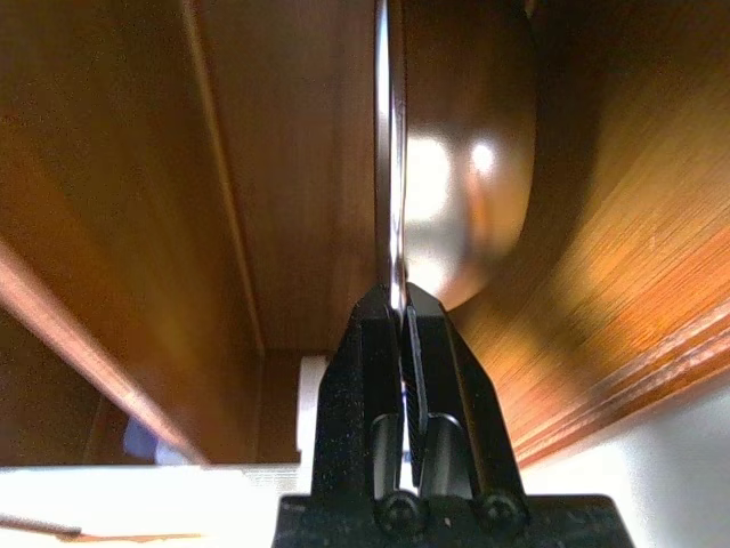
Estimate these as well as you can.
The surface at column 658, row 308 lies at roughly 12.4 cm from the camera.
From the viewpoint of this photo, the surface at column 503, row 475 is 6.7 cm away.
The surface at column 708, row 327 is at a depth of 11.0 cm.
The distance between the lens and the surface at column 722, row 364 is 10.7 cm.
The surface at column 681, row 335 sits 11.8 cm from the camera.
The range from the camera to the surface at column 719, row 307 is 10.7 cm.
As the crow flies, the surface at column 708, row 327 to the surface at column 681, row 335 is 0.8 cm.
